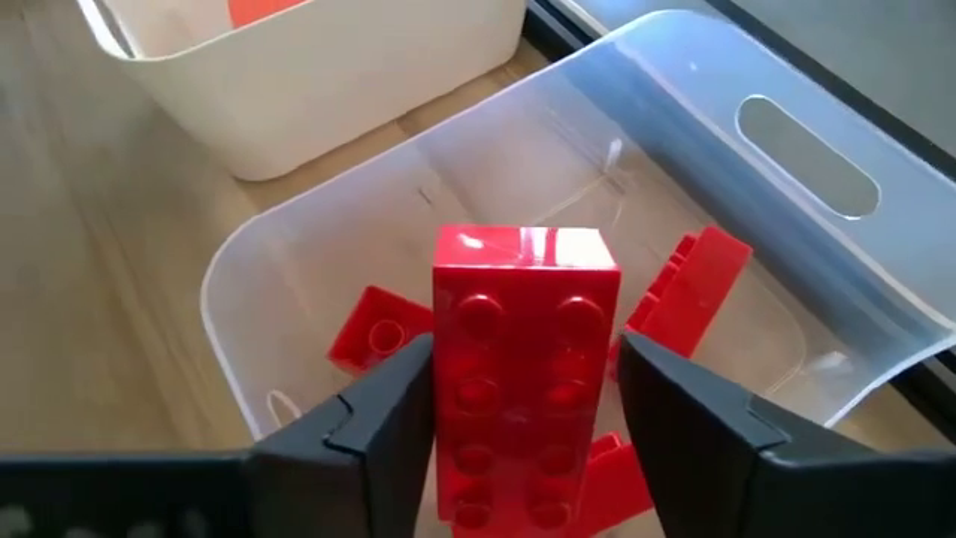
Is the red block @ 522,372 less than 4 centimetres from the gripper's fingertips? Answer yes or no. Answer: yes
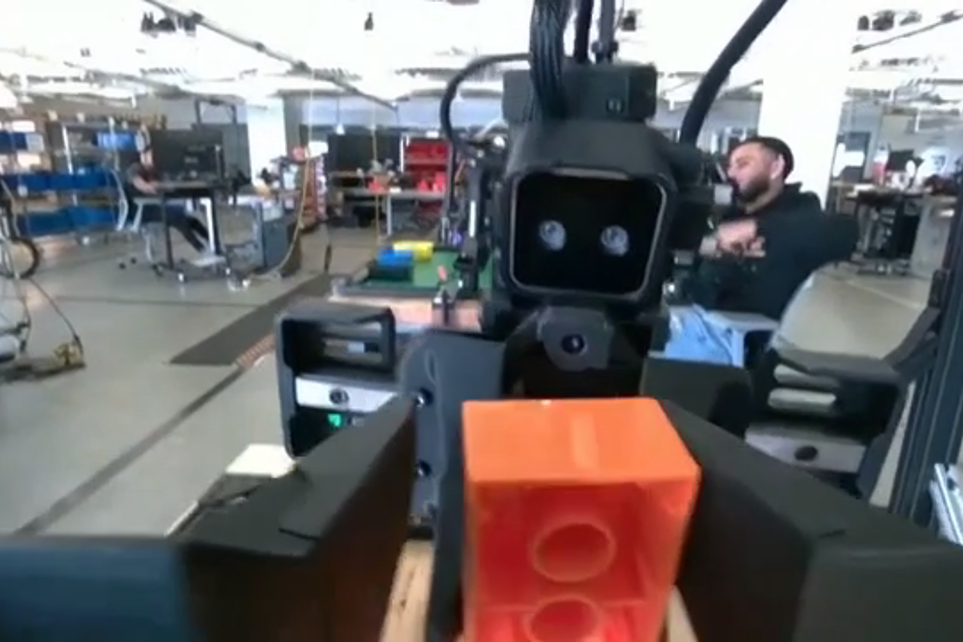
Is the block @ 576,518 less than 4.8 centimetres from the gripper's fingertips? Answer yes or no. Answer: yes
